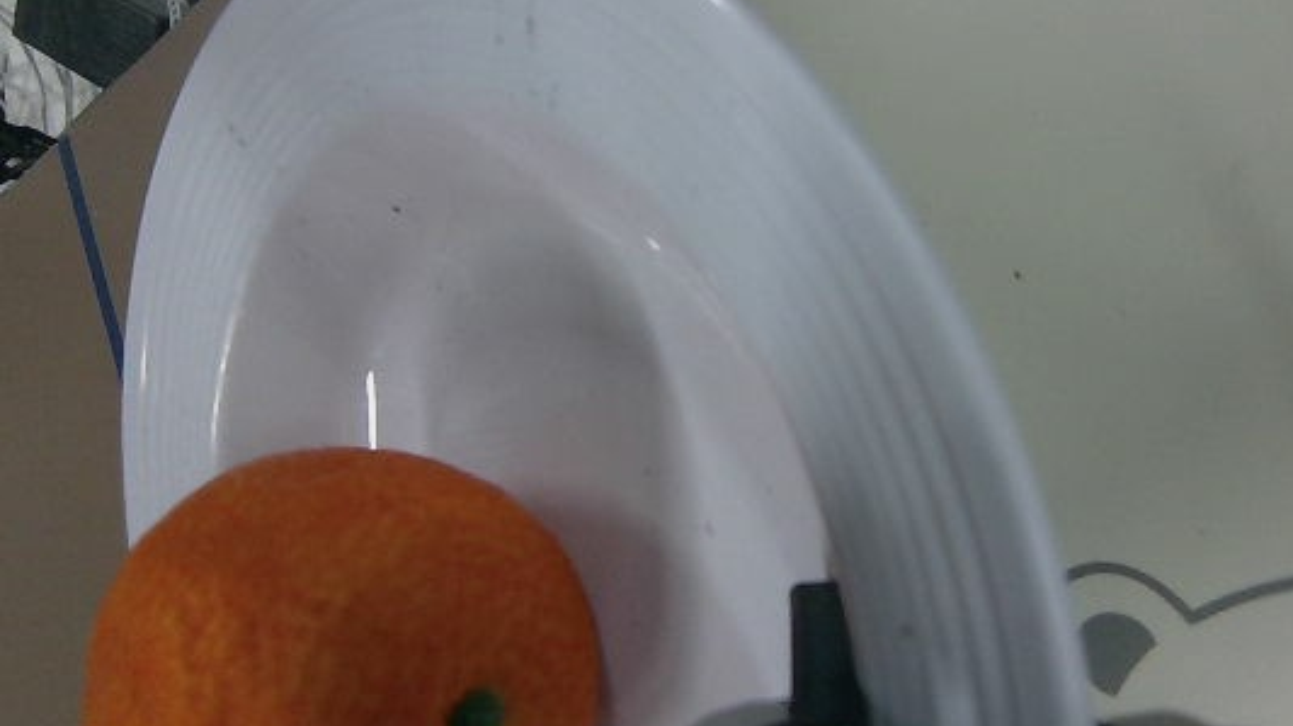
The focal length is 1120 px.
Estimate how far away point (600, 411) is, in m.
0.17
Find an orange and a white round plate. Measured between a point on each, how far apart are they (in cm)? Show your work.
Orange: pixel (348, 637), depth ≈ 14.7 cm
White round plate: pixel (503, 205), depth ≈ 16.7 cm
Gap across the image ≈ 6.0 cm
Depth gap = 16.7 - 14.7 = 2.0 cm
Total distance = √(gap across the image² + depth gap²) = √(6.0² + 2.0²) = 6.3 cm
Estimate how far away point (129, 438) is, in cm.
21.8
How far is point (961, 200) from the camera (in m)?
0.22
